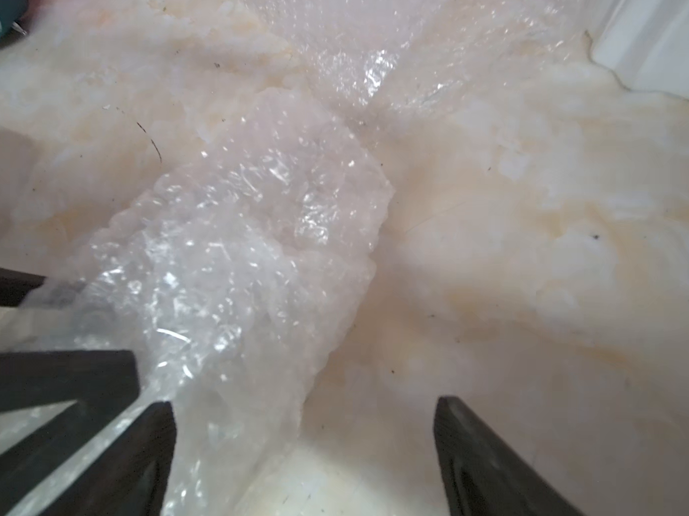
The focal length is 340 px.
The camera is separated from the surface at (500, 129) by 193 mm.
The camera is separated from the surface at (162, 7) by 275 mm.
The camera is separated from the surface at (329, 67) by 203 mm.
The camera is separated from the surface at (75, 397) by 85 mm.
